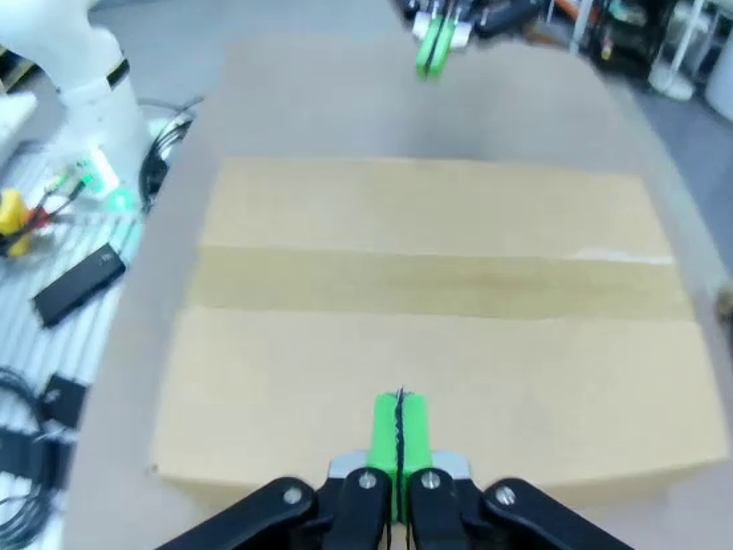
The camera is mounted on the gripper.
<question>Is pixel (346, 403) out past 40 cm from the camera? (Y/N)</question>
<answer>N.</answer>
<question>i need the depth for pixel (379, 475)
A rough figure will do.</question>
<answer>Approx. 10 cm.</answer>
<question>Camera-to-pixel (463, 545) range? A rough figure will do.</question>
<answer>Approx. 8 cm.</answer>
<question>From the camera's viewpoint, is pixel (125, 420) closer in than pixel (412, 457)? (Y/N)</question>
<answer>N.</answer>
<question>Tell me the distance between the camera and pixel (642, 36). A rough figure will do.</question>
<answer>Approx. 215 cm.</answer>
<question>Looking at this photo, what's the depth of pixel (316, 5)? A rough figure will do.</question>
<answer>Approx. 281 cm.</answer>
<question>I'd like to know the distance between pixel (463, 545) and pixel (346, 403). A rough figure will do.</question>
<answer>Approx. 17 cm.</answer>
